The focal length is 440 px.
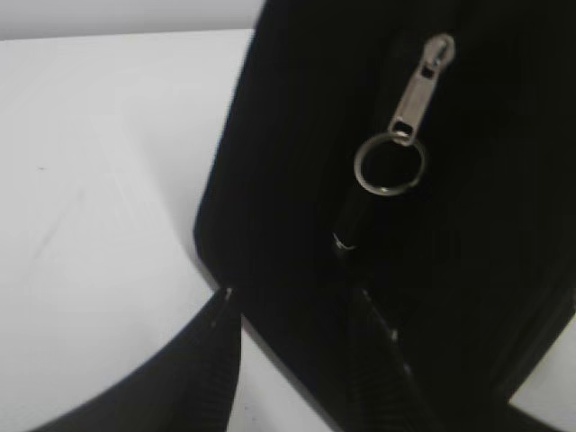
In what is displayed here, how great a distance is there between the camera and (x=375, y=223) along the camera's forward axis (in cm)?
15.4

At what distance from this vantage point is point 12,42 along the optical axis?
0.364 meters

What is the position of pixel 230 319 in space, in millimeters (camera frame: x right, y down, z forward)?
(-13, 27, 100)

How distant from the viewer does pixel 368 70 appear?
0.139m

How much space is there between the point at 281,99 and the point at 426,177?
5.8 centimetres

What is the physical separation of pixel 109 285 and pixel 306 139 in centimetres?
12.0

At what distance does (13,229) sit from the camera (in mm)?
223

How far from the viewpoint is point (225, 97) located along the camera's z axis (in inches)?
13.86

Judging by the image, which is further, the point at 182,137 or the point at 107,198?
the point at 182,137

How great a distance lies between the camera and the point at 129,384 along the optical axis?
0.073 metres

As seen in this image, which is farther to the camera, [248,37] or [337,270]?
[248,37]

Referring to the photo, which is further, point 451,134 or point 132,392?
point 451,134

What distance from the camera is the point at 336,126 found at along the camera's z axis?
14.9cm

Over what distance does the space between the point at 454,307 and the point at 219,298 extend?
6.9cm

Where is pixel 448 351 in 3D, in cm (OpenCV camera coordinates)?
(4.8, 4.5, 13.3)

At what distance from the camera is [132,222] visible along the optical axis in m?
0.238

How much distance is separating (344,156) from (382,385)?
0.083 meters

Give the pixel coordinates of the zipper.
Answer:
(416, 100)
